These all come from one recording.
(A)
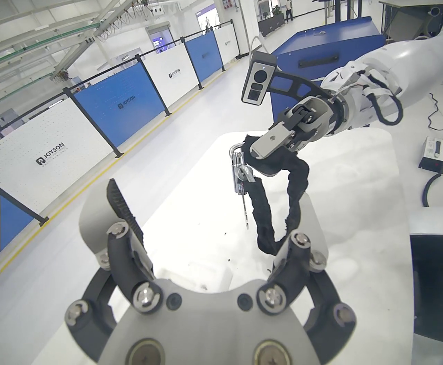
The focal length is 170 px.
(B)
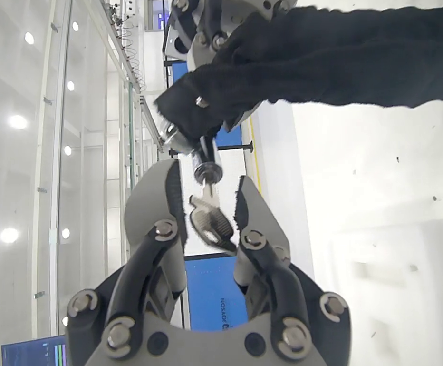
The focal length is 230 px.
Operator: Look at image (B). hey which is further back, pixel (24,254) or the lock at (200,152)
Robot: pixel (24,254)
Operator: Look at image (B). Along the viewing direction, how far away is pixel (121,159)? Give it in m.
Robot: 5.09 metres
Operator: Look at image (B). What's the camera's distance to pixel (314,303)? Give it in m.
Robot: 0.07 metres
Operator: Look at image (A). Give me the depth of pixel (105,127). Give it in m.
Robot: 2.65 metres
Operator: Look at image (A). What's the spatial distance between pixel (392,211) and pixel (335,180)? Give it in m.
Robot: 0.13 metres
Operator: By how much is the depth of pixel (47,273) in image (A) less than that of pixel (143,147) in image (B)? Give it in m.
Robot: 4.24 metres
